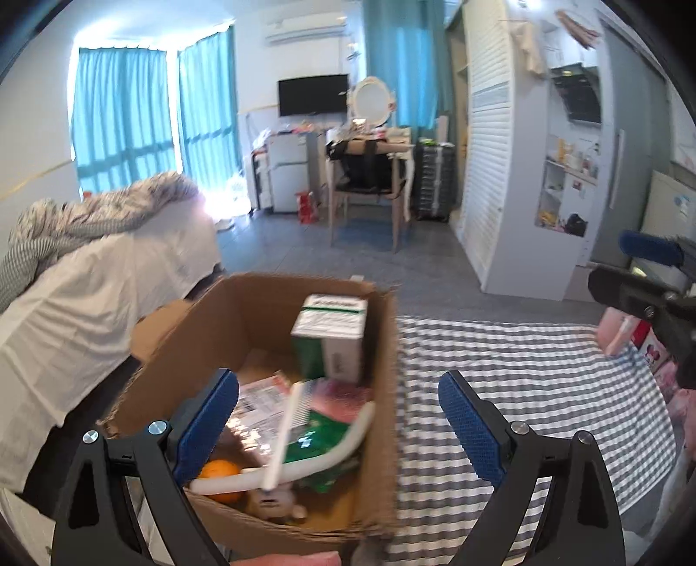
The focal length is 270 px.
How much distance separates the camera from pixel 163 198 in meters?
1.002

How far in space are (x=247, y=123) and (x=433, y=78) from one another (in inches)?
80.06

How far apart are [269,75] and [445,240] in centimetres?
247.5

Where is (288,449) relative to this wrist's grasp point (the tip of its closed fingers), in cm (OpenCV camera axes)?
(-5.1, 12.1, 11.2)

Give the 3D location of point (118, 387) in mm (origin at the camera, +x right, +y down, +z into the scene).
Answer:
(-980, 398, 853)

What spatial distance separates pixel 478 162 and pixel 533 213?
2.015 feet

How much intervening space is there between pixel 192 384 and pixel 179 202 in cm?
122.9

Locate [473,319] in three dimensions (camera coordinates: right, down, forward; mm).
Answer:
(678, 105, 1213)

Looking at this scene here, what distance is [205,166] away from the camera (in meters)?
2.837

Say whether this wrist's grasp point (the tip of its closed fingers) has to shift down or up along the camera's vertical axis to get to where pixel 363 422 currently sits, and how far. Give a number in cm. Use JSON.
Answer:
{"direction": "down", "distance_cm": 10.1}

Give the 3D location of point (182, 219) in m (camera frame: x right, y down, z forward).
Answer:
(-0.818, -0.414, 1.204)

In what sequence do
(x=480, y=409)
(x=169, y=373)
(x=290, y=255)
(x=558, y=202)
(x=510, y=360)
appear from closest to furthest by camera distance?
(x=480, y=409), (x=169, y=373), (x=510, y=360), (x=558, y=202), (x=290, y=255)

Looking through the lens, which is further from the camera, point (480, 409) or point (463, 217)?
point (463, 217)

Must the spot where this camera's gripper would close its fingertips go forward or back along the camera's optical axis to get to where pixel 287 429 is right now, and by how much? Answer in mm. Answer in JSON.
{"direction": "forward", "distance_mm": 136}

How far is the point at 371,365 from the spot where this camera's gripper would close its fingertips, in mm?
236

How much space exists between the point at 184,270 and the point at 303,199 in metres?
1.306

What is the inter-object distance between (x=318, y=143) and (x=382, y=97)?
78.5 cm

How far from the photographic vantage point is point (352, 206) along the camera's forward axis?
104.53 inches

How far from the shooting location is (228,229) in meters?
2.371

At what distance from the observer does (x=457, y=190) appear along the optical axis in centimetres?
211.4

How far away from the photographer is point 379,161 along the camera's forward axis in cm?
142.1

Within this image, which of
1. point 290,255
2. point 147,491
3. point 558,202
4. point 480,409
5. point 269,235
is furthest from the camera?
point 269,235

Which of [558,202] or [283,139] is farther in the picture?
[283,139]

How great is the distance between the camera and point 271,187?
2.442 metres

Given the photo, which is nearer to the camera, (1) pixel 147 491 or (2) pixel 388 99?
(1) pixel 147 491

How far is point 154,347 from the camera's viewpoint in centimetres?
23.7

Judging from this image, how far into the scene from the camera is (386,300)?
31.5 cm
